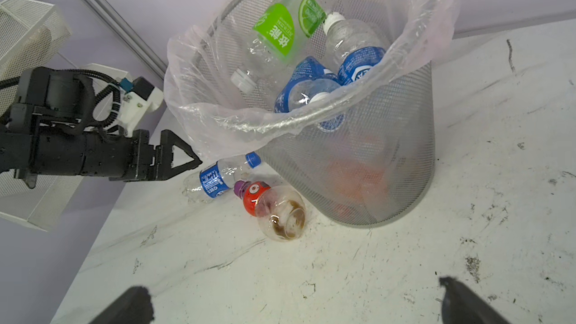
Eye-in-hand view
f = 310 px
To line the hand up with the green label located at (274, 24), how far left or right, and how far up or down (centimeters)? Positive means right and up. Answer: [-1.6, +2.2]
please estimate depth for the green label located at (274, 24)
Measure in centimeters. Answer: 36.6
If you want to line up with the red-labelled bottle located at (277, 205), is it a left or a right move? Answer: left
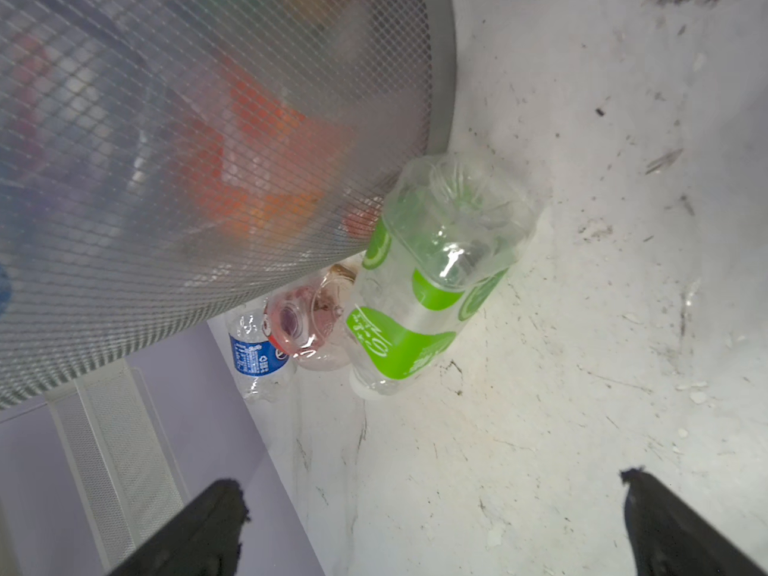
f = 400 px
To line the hand up with the green label located at (433, 297), how far left or right, and how far up or down (centimeters)? Positive means right and up. Answer: [+0.4, +0.1]
please estimate depth for the blue label located at (259, 359)
Measure in centimeters. Answer: 40.7
If you want to line up with the blue label located at (259, 359), is it a left or a right move? Answer: left
